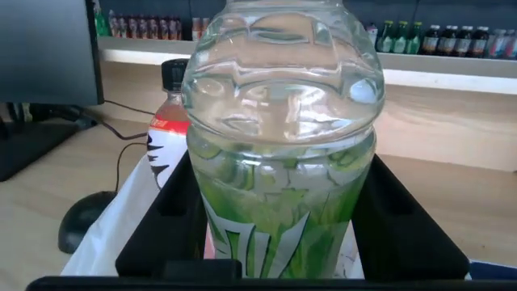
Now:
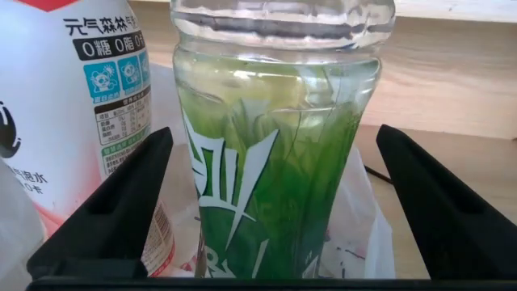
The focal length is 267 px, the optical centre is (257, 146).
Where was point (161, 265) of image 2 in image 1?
hidden
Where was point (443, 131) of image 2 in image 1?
[448, 162]
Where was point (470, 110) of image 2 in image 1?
[472, 145]
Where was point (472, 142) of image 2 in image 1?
[473, 174]
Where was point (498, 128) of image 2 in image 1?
[498, 161]
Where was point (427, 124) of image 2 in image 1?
[433, 156]
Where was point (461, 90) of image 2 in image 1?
[462, 128]
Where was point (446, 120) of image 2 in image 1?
[450, 153]
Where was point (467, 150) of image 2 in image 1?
[465, 181]
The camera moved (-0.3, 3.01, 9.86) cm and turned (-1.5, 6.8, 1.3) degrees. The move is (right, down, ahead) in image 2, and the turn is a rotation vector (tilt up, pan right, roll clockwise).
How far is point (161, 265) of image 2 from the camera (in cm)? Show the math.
Same point in image 1: hidden, so can't triangulate
Depth by eye ~ 15.4 cm
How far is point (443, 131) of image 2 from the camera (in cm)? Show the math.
Same point in image 1: (448, 162)
Lens distortion: small
Without the rotation = (448, 162) rotated by (1.5, -6.8, -1.3) degrees = (404, 150)
Disparity in x = 404 - 443 = -39 px
Pixels from centre = 404 - 257 = 147 px
Depth = (focal length * move right - pixels from centre * move ahead) / disparity = (267 * (-0.3) - 147 * 9.86) / (-39) = (-80.1 - 1449.42) / (-39) = -1529.52 / (-39) = 39.2 cm
